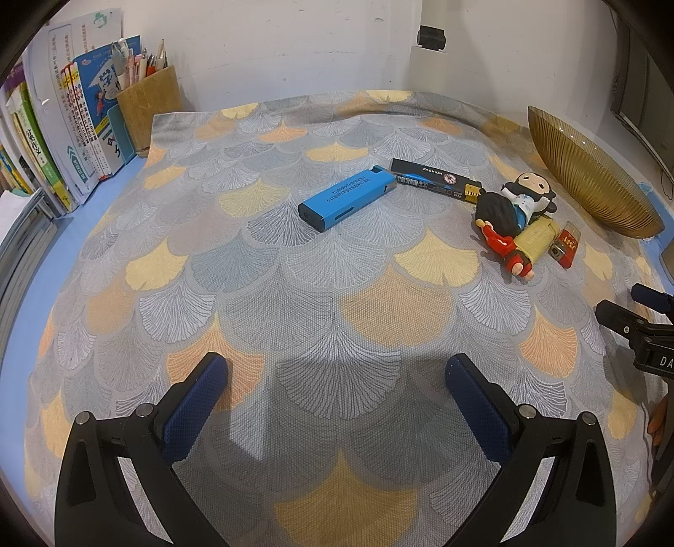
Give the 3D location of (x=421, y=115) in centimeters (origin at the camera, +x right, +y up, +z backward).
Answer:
(10.3, 19.7, -24.9)

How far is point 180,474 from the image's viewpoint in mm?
76

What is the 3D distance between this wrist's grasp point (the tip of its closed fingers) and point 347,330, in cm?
1.5

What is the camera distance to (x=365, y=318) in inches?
4.94

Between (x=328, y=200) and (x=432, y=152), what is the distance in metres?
0.125

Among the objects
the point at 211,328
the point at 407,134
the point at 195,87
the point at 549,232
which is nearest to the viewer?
the point at 211,328

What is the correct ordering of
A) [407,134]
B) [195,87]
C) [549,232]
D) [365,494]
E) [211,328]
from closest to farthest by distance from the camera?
1. [365,494]
2. [211,328]
3. [549,232]
4. [407,134]
5. [195,87]

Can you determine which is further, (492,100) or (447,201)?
(492,100)

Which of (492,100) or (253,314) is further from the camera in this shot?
(492,100)

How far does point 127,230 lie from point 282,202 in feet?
0.476

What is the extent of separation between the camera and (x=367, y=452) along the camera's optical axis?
89 millimetres

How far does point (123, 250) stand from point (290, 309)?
0.155 meters

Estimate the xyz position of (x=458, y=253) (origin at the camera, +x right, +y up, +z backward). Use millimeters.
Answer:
(79, 17, -151)

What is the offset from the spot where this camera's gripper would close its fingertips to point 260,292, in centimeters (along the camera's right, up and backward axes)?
(-3.9, 2.9, -0.4)

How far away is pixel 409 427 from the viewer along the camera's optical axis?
94 millimetres

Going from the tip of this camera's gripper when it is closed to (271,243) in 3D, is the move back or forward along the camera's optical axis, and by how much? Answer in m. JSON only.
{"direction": "forward", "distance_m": 0.025}

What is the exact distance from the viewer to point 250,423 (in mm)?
95

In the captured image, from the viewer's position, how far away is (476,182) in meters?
0.184

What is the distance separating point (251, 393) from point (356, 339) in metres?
0.054

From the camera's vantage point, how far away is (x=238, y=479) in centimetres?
7.9

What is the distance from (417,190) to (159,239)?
204 millimetres

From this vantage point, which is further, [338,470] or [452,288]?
[452,288]

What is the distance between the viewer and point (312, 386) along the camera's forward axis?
0.106 metres

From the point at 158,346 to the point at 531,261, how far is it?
23.5 cm

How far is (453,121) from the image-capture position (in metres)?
0.251

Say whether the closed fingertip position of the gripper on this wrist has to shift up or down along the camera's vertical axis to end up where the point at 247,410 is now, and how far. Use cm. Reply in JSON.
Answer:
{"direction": "down", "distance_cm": 2.2}

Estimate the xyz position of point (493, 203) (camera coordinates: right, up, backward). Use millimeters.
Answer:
(107, 53, -146)
